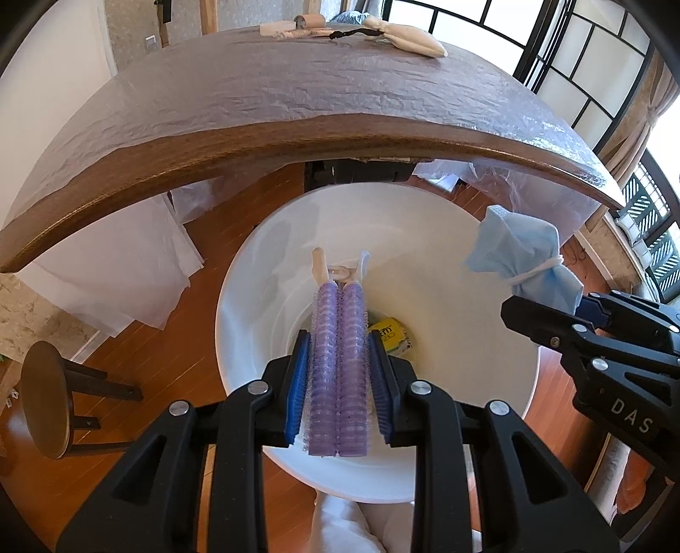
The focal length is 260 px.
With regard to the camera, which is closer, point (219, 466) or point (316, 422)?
point (219, 466)

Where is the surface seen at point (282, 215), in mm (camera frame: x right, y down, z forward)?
(-47, -54, 213)

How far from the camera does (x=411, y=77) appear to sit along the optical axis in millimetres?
161

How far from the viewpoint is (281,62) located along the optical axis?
0.502 feet

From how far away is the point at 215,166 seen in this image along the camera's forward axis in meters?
0.097

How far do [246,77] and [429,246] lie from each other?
0.764ft

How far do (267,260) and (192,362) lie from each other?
0.801 m

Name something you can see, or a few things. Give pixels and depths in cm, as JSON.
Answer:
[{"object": "dark wood table", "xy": [264, 141], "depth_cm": 10.0}]

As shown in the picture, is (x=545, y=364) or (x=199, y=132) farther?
(x=545, y=364)

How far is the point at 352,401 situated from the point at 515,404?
18.0 cm

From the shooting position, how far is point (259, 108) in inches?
4.38

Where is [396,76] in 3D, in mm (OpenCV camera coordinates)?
(46, -157, 156)

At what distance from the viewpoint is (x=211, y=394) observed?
0.750 metres

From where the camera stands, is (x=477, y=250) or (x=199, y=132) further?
(x=477, y=250)

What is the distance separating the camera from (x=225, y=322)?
16.4 cm

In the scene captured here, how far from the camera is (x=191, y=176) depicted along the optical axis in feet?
0.311

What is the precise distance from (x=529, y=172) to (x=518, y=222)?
63 millimetres

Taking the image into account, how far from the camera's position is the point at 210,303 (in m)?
0.896
